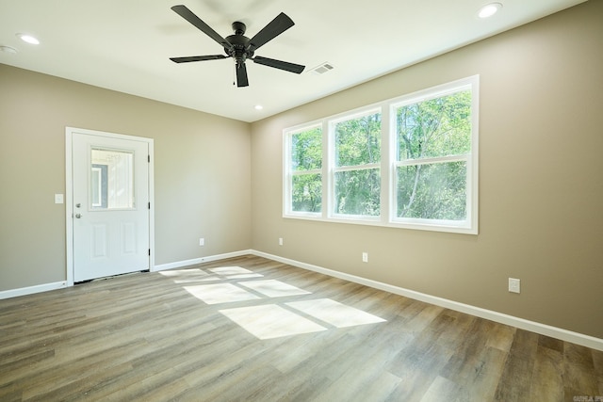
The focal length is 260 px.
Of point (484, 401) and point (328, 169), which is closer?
point (484, 401)

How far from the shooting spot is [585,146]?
214 centimetres

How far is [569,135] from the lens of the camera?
221 cm

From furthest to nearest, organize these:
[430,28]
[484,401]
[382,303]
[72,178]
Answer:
[72,178] > [382,303] > [430,28] > [484,401]

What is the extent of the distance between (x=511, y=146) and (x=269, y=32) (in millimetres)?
2422

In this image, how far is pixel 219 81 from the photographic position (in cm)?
352

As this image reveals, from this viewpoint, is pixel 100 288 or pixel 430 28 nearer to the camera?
pixel 430 28

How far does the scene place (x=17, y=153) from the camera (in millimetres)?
3193

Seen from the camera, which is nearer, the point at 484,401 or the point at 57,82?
the point at 484,401

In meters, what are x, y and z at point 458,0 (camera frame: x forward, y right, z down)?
(2.09, 1.26, -1.61)

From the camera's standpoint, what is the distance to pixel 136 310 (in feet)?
9.29

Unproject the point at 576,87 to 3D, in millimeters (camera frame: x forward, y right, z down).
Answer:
(2178, 2293, -952)

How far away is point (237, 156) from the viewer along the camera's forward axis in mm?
5359

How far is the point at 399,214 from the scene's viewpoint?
3.35 m

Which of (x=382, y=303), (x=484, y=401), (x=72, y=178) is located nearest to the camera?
(x=484, y=401)

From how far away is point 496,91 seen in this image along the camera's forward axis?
8.40ft

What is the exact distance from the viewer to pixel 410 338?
2287 millimetres

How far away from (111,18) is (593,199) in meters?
4.33

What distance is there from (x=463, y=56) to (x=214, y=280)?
13.6 feet

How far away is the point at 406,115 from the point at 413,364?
270 cm

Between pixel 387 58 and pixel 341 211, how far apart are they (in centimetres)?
211

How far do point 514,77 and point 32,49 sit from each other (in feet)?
16.1

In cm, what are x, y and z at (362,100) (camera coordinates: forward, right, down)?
(364, 85, -141)
